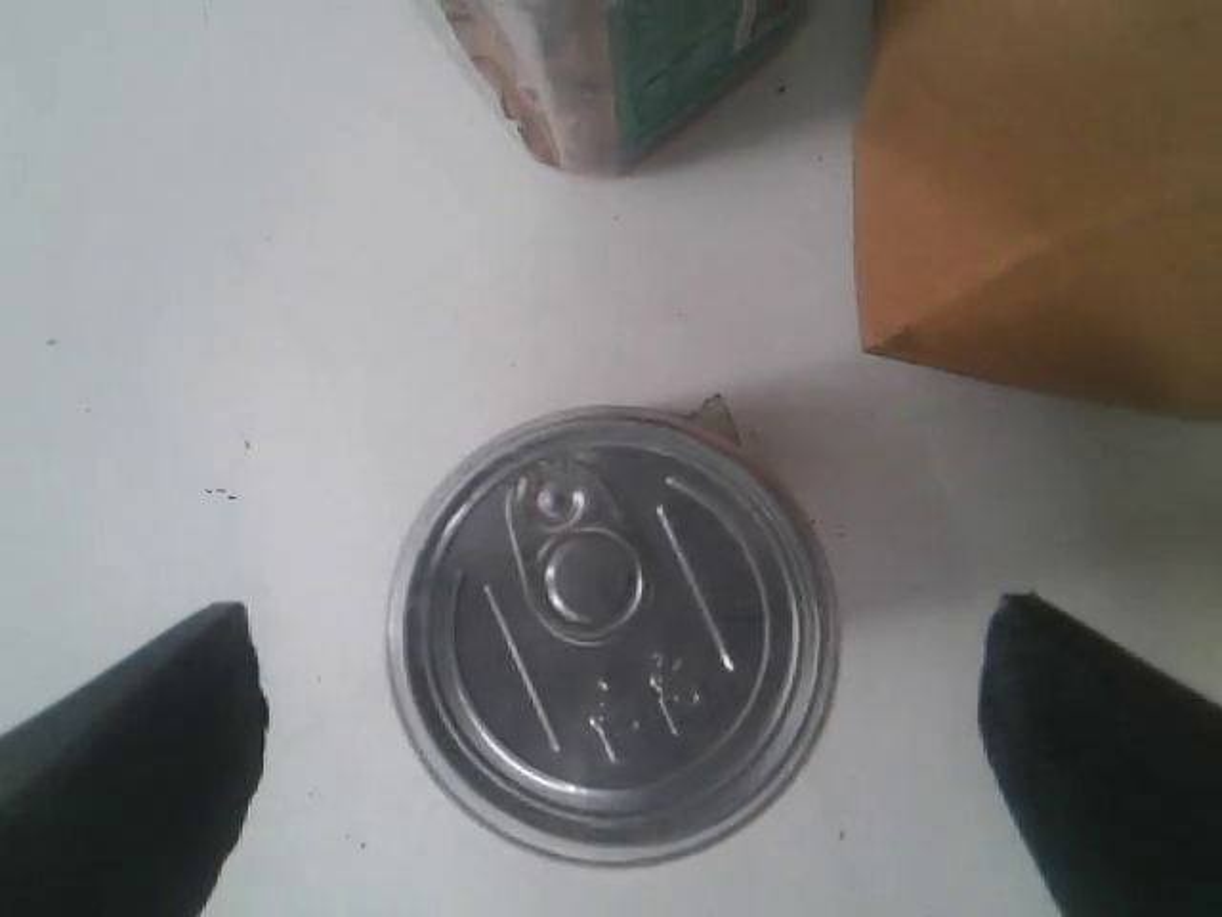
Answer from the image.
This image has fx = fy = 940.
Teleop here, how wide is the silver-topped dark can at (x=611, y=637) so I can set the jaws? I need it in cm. 7.3cm
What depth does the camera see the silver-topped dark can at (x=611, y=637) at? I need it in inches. 6.1in
